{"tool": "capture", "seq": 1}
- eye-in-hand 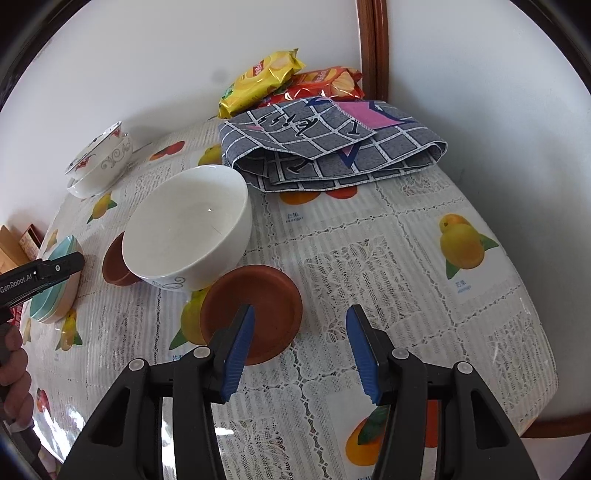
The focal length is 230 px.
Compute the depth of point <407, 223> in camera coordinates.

~20.1cm.

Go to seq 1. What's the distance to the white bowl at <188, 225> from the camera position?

~20.0cm.

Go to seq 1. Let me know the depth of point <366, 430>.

~11.2cm.

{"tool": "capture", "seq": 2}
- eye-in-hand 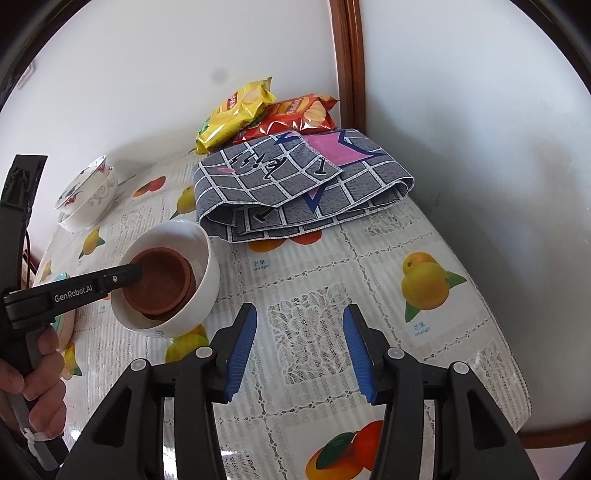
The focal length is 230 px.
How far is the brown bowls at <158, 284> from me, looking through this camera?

~18.3cm.

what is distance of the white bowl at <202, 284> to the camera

~16.2cm.

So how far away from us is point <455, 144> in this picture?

~26.9cm.

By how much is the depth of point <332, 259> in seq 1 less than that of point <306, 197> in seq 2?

6.9cm.

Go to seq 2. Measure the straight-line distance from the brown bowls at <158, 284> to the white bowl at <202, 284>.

~6.3cm.

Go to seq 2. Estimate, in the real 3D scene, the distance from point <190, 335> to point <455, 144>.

~44.1cm.

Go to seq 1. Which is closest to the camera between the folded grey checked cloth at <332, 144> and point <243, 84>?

The folded grey checked cloth at <332, 144>.

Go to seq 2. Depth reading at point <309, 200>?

~25.6cm.

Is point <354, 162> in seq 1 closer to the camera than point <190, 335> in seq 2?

No.

